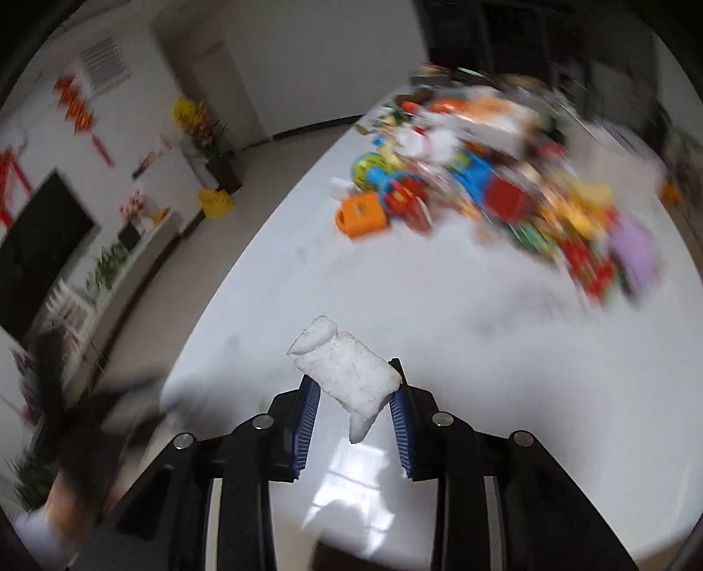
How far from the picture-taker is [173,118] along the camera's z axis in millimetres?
1780

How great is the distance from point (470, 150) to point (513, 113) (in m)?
0.09

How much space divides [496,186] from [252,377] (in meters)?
0.35

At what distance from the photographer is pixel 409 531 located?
153 mm

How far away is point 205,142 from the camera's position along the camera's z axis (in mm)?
2010

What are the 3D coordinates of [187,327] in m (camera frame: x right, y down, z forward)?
(-1.065, 0.144, 1.493)

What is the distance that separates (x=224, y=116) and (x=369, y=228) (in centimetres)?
444.5

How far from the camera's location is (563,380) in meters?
0.18

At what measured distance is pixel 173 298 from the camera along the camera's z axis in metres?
1.74

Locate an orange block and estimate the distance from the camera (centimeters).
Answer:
[363, 215], 34.4 centimeters

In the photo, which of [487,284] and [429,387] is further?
[487,284]

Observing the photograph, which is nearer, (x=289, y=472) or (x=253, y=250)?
(x=289, y=472)

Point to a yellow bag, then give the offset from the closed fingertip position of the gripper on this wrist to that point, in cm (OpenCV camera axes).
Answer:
(215, 202), offset (-132.6, -101.7, 208.8)

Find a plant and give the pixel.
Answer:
(198, 119)

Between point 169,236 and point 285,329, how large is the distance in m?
2.56

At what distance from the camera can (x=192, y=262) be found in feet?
6.35

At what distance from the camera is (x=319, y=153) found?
8.054ft

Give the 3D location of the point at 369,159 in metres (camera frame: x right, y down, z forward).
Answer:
(0.023, -0.223, 0.372)

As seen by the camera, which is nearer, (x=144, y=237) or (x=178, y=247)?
(x=144, y=237)

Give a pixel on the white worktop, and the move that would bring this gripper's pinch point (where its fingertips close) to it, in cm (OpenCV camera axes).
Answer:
[440,299], offset (8.8, -4.2, 14.1)

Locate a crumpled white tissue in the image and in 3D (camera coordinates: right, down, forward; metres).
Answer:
(347, 374), at (-0.003, 0.028, 0.108)

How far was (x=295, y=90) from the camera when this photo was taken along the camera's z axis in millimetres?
2601
